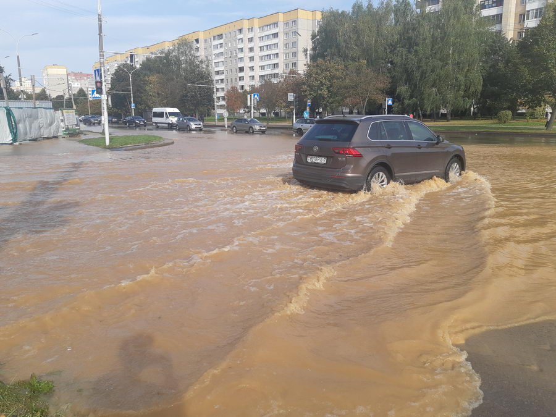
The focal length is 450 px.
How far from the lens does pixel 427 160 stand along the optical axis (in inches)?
400

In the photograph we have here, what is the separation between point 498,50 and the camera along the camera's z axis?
5222 centimetres

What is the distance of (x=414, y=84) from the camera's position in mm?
45031

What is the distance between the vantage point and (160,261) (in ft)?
17.6

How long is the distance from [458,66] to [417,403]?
45.2m

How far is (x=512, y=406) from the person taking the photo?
2797mm

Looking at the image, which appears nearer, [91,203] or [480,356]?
[480,356]

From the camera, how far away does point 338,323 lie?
12.8 feet

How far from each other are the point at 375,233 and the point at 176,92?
74.2 metres

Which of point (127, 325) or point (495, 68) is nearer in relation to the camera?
point (127, 325)

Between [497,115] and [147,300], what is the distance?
55.4 metres

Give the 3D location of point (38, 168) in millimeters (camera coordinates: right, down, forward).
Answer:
(-7684, -1269, 14445)

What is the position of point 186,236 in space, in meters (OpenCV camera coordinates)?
(-1.31, 0.41, 6.45)

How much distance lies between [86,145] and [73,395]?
24.2 m

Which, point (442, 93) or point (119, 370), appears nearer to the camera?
point (119, 370)

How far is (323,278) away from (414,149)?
5922 mm

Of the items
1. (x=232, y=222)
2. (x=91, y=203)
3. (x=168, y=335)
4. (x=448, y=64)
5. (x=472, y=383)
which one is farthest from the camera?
(x=448, y=64)

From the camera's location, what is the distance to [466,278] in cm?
495

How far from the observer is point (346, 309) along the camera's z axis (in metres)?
4.18

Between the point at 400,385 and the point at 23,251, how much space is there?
16.5 ft

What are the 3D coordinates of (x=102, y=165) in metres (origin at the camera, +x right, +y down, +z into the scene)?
(-5.88, -1.43, 15.11)

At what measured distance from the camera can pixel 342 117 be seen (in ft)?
30.8

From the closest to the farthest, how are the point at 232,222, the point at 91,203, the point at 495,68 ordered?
1. the point at 232,222
2. the point at 91,203
3. the point at 495,68
